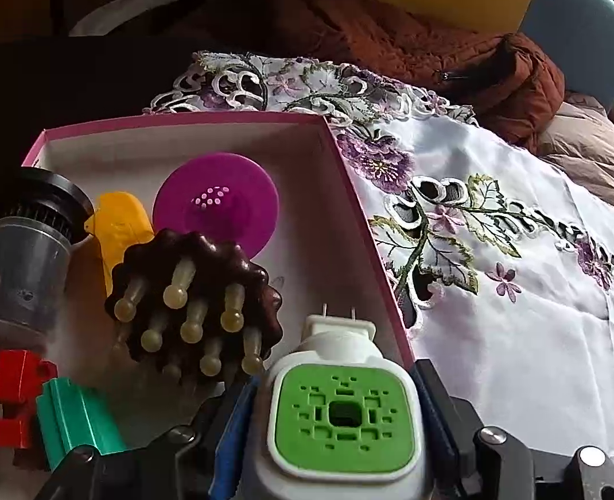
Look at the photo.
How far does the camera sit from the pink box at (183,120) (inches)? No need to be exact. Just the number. 8
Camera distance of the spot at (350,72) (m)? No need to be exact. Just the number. 0.30
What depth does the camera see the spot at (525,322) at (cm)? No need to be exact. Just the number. 19
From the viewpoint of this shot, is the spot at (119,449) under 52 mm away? No.
